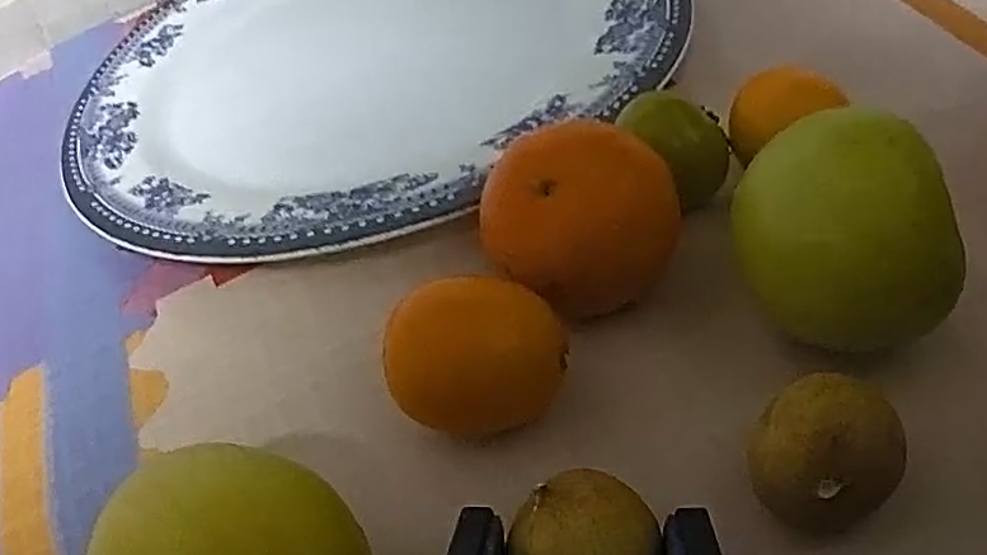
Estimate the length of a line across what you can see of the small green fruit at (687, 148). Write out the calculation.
True size: about 2.9 cm
Endpoints: (644, 93), (718, 189)
Size in pixels = sqrt((718 - 644)^2 + (189 - 93)^2) = 121 px
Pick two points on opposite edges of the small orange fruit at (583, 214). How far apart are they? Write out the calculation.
True size: about 4.1 cm
Endpoints: (500, 156), (662, 270)
Size in pixels = sqrt((662 - 500)^2 + (270 - 156)^2) = 198 px
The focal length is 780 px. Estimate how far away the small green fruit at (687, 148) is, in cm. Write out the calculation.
Depth = focal length * true size / size in pixels = 780 * 2.9 / 121 = 18.7 cm
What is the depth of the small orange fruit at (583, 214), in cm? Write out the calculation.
Depth = focal length * true size / size in pixels = 780 * 4.1 / 198 = 16.2 cm
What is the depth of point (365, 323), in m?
0.176
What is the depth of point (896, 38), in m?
0.241
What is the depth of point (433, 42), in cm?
24.7
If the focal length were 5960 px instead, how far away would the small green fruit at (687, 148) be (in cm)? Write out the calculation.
Depth = focal length * true size / size in pixels = 5960 * 2.9 / 121 = 142.8 cm
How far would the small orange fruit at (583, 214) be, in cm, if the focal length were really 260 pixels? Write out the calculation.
Depth = focal length * true size / size in pixels = 260 * 4.1 / 198 = 5.4 cm
